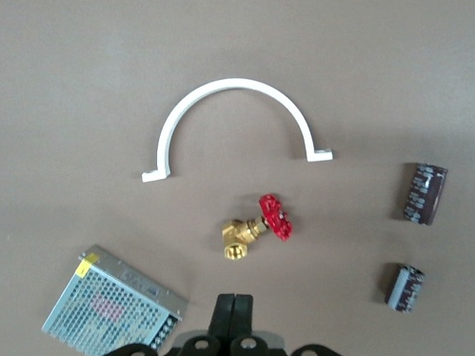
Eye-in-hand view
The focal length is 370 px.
* **distance between the dark cylindrical capacitor near [409, 280] and the dark maroon capacitor near [426, 185]:** 10.5 centimeters
* **the dark cylindrical capacitor near [409, 280] width, estimated:** 2.7 centimeters
* **the dark cylindrical capacitor near [409, 280] length:** 5.1 centimeters
* **the dark maroon capacitor near [426, 185] tip-to-tip length:** 6.0 centimeters
